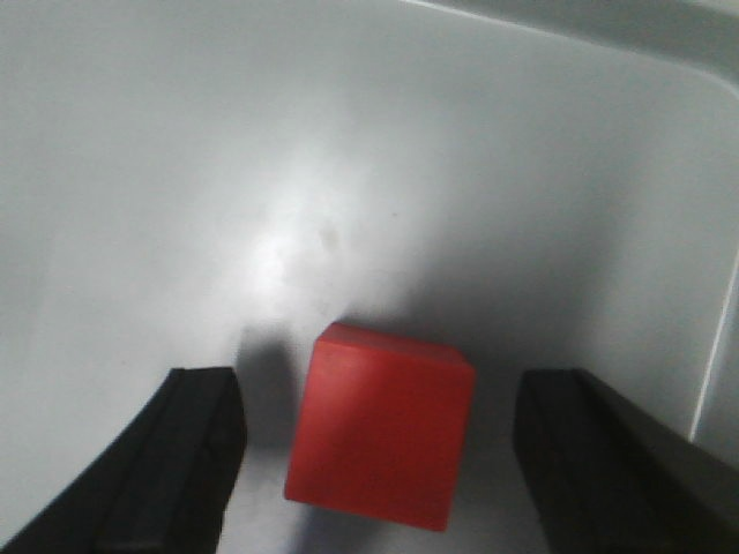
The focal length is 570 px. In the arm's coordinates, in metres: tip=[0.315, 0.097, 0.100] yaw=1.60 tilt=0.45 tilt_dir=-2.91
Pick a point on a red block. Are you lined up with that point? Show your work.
Red block: pixel (386, 398)
Spot straight below the gripper: (371, 398)
Error right in the picture ≈ 0.003 m
Error up in the picture ≈ 0.000 m
Picture right, in the arm's axes = (cos(yaw), sin(yaw)) = (cos(1.60), sin(1.60)) = (-0.029, 1.000)
Picture up, in the arm's axes = (-sin(yaw), cos(yaw)) = (-1.000, -0.029)
Move = error right × picture right + error up × picture up = 0.003 × (-0.029, 1.000) + 0.000 × (-1.000, -0.029) = (0.000, 0.003) m
New position = tip + move = (0.315, 0.097) + (0.000, 0.003) = (0.315, 0.100) m
Distance to move = √(0.000² + 0.003²) = 0.003 m
Lined up (within 0.02 m)? 0.003 < 0.02, so yes
